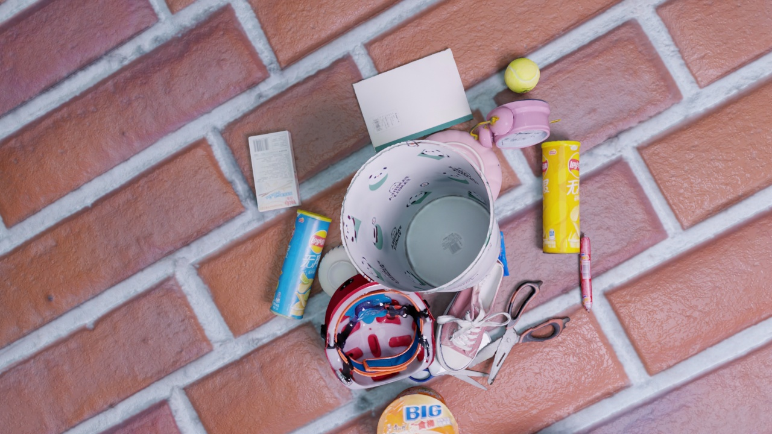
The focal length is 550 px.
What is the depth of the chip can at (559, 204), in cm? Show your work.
Opposite edges: (561, 140), (561, 253)
True span across the line of sight ≈ 21.5 cm
Span in pixels = 253 - 140 = 113 px
Distance from the camera = focal length * true span / span in pixels = 550 * 21.5 / 113 = 104.6 cm
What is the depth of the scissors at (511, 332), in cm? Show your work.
Opposite edges: (487, 380), (569, 318)
True span across the line of sight ≈ 20.0 cm
Span in pixels = sqrt((569 - 487)^2 + (380 - 318)^2) = 103 px
Distance from the camera = focal length * true span / span in pixels = 550 * 20.0 / 103 = 106.8 cm
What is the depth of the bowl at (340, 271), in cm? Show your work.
Opposite edges: (319, 282), (348, 257)
True span across the line of sight ≈ 7.6 cm
Span in pixels = sqrt((348 - 319)^2 + (282 - 257)^2) = 38 px
Distance from the camera = focal length * true span / span in pixels = 550 * 7.6 / 38 = 110.0 cm
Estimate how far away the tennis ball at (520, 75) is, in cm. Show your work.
Opposite edges: (503, 75), (540, 75)
True span across the line of sight ≈ 6.9 cm
Span in pixels = 540 - 503 = 37 px
Distance from the camera = focal length * true span / span in pixels = 550 * 6.9 / 37 = 102.6 cm
